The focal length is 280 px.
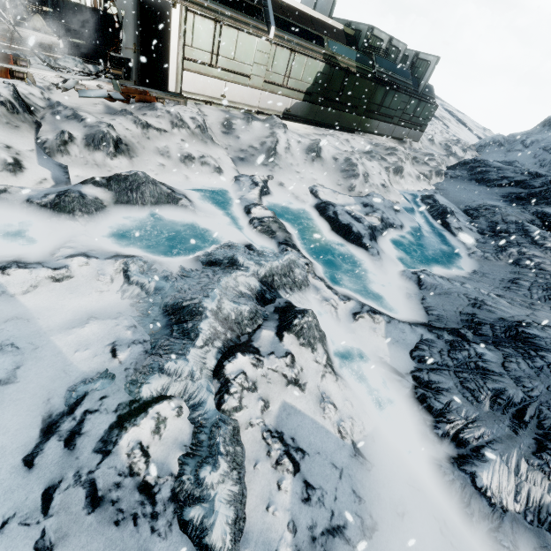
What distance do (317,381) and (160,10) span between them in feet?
41.9

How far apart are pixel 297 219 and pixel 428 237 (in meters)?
5.85

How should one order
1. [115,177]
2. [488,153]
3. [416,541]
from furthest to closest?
1. [488,153]
2. [115,177]
3. [416,541]

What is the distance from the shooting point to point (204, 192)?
8.33m

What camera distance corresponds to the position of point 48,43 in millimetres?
12897

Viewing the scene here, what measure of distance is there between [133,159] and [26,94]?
314cm

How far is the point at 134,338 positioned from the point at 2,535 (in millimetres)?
2068

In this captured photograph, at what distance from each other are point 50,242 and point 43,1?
16.5m

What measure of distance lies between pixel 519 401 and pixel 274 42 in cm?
1455

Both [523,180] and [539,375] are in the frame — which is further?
[523,180]

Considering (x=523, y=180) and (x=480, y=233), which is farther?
(x=523, y=180)

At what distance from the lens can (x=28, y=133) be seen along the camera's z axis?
669 centimetres

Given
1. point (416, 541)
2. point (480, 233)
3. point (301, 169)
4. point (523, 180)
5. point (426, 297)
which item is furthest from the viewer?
point (523, 180)

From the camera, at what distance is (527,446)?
4.07m

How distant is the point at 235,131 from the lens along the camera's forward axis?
36.1 ft

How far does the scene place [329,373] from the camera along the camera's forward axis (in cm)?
439

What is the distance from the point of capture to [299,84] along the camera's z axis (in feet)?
44.9

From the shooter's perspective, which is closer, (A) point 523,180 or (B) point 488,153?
(A) point 523,180

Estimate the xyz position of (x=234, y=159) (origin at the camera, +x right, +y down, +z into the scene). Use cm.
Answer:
(-148, -415, 1008)

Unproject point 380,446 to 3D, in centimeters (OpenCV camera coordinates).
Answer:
(146, 240, 397)

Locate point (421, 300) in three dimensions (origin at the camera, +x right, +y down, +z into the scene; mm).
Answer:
(3540, 611, 6851)

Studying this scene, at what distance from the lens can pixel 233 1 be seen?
45.5 feet

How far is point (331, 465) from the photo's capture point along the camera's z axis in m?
3.41
